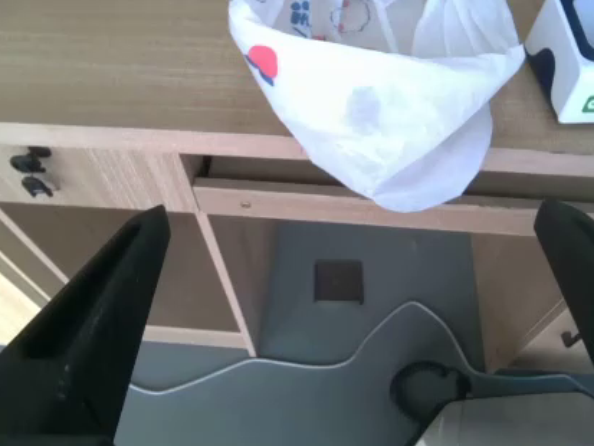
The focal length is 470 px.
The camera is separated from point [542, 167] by 420 mm.
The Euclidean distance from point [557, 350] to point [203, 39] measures 799 mm.
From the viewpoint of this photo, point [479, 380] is 976 mm away.
